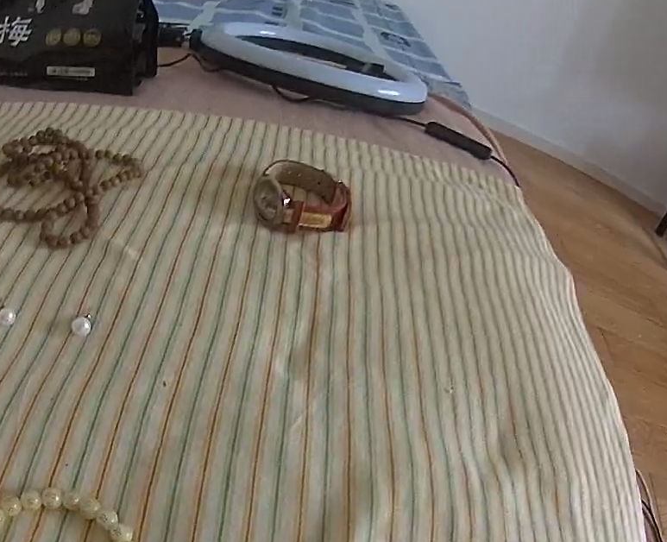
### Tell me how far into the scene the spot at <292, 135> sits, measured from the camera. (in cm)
approx. 42.0 centimeters

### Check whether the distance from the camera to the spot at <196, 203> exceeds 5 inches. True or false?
true

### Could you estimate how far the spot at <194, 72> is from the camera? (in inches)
approx. 20.0 inches

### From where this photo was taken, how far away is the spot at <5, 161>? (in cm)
approx. 30.7 centimeters

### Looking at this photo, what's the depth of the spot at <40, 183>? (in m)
approx. 0.294 meters

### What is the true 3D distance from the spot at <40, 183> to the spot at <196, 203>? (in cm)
approx. 9.9 centimeters

